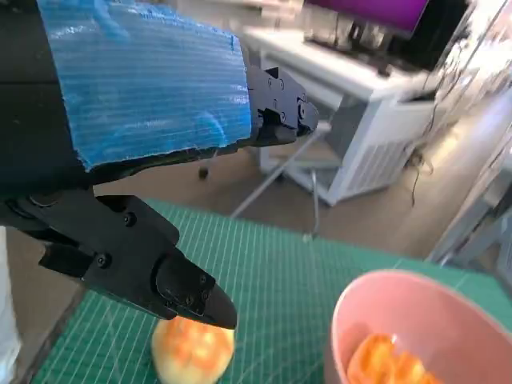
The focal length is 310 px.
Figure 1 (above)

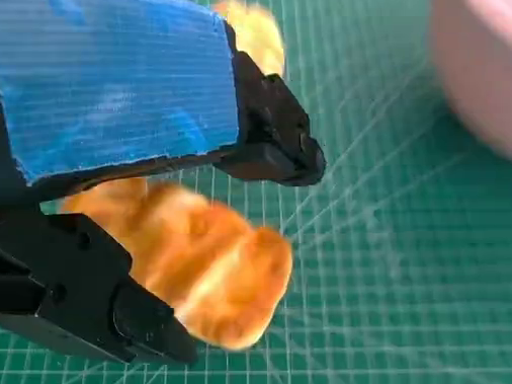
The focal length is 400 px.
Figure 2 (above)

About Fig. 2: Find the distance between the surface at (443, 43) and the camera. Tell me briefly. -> 19.0 cm.
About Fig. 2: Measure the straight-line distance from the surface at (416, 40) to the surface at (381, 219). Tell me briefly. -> I'd say 15.3 cm.
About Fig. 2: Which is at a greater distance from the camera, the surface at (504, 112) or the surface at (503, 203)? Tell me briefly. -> The farther one is the surface at (503, 203).
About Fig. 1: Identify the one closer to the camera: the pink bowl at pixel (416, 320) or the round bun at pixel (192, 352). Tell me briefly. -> The round bun, it seems.
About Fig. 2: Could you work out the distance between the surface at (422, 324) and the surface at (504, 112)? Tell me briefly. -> 10.4 cm or so.
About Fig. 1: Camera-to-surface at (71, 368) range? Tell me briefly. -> 27.1 cm or so.
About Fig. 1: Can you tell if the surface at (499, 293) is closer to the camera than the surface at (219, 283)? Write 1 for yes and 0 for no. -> 0
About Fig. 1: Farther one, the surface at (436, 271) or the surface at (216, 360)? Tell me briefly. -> My answer is the surface at (436, 271).
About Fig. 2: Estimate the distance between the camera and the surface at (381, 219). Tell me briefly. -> Maybe 22.5 cm.
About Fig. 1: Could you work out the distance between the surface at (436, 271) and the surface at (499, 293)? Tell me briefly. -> About 10.2 cm apart.
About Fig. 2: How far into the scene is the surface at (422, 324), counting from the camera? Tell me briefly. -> Close to 19.5 cm.
